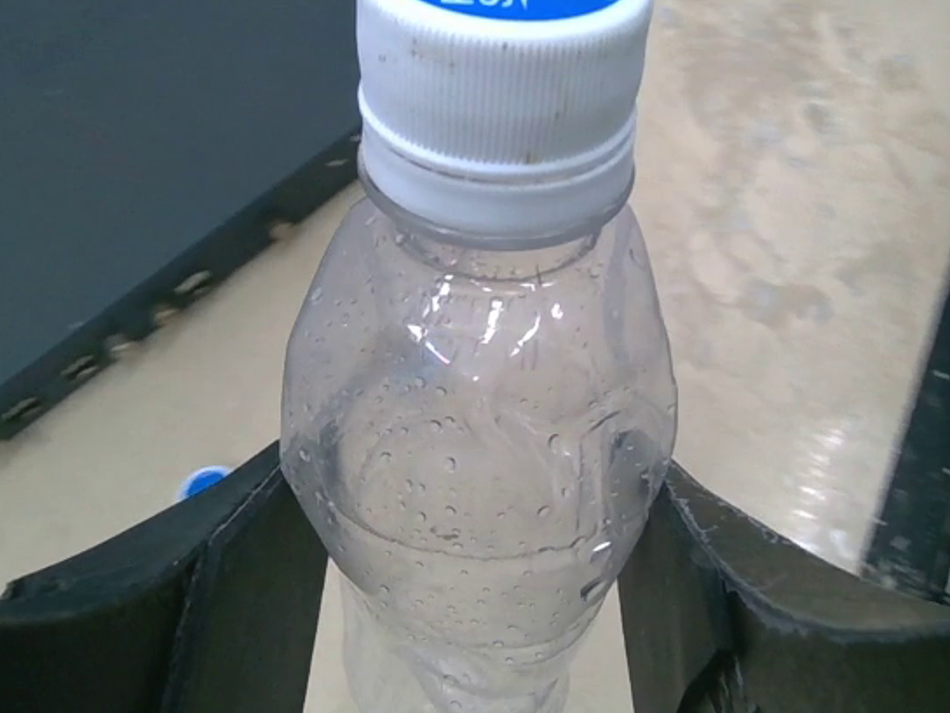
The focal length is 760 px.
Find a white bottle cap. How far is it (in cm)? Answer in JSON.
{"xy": [506, 6], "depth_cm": 6.7}
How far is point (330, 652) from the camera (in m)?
0.322
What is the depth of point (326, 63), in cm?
38.9
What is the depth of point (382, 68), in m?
0.071
